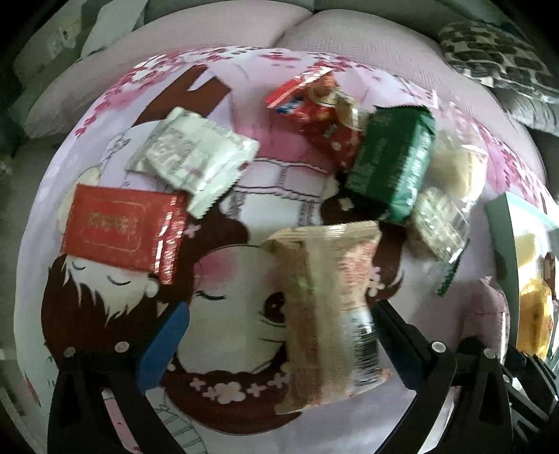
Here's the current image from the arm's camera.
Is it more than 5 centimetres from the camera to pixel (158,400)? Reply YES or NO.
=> YES.
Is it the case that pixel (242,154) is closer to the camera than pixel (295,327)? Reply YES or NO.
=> NO.
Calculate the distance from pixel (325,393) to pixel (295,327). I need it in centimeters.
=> Roughly 3.5 centimetres.
